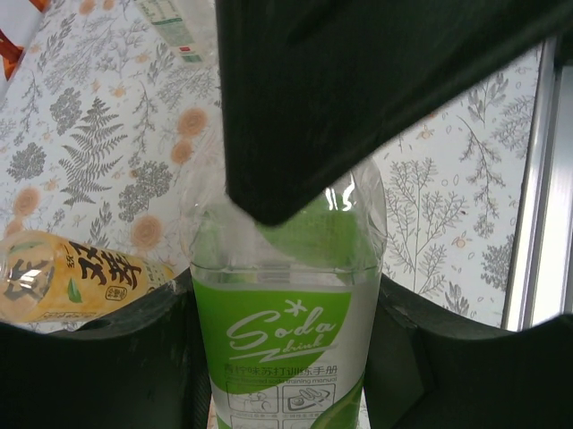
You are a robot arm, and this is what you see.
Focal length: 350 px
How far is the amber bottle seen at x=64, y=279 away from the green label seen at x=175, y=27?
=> About 302 millimeters.
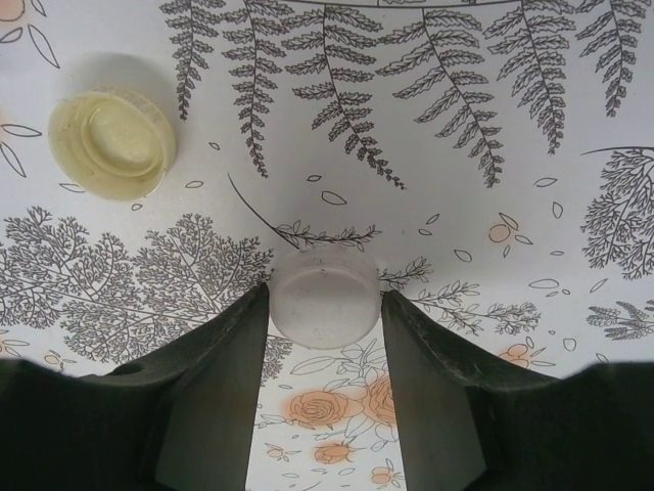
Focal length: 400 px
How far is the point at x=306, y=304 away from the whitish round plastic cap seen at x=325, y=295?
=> About 8 millimeters.
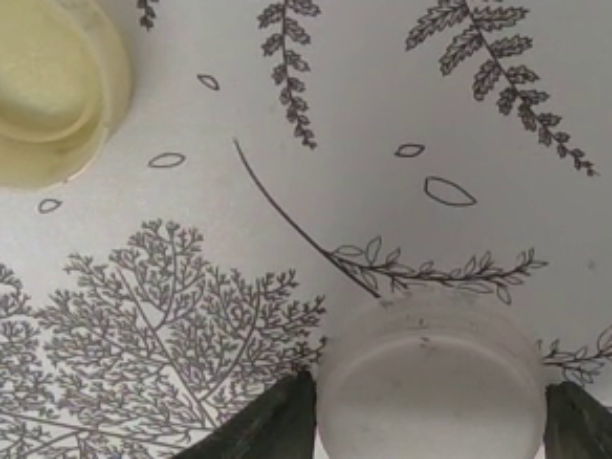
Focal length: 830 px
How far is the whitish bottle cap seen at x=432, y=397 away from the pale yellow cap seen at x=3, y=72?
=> About 81 millimeters.
